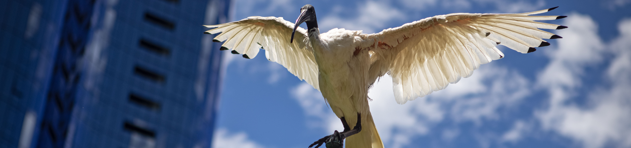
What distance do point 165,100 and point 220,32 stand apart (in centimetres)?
5057

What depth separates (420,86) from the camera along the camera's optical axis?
8.19 m

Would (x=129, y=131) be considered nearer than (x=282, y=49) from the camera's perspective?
No

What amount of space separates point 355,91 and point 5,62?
4995cm

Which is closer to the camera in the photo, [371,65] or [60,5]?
[371,65]

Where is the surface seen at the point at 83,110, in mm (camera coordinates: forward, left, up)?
(53531, 24197, -3815)

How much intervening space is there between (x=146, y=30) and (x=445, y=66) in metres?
56.5

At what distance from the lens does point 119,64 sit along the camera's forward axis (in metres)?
57.3

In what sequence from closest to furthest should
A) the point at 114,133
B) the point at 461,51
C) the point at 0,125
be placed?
1. the point at 461,51
2. the point at 0,125
3. the point at 114,133

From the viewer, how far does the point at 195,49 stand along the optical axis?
62062 mm

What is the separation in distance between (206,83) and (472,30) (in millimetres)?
57128

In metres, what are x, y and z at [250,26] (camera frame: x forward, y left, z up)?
(8.47, 1.07, 0.78)

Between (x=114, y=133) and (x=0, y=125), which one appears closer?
(x=0, y=125)

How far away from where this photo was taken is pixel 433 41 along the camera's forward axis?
7.64 metres

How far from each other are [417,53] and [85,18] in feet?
192

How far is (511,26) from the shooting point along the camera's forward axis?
6930 mm

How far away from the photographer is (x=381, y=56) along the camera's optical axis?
787 cm

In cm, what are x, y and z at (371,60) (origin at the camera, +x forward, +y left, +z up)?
(805, -88, 21)

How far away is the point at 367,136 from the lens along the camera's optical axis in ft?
25.0

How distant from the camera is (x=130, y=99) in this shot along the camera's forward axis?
57344 mm

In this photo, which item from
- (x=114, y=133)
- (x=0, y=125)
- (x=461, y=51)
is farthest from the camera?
(x=114, y=133)

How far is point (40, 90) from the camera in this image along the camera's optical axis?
49.3 m

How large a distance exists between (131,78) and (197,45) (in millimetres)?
8897
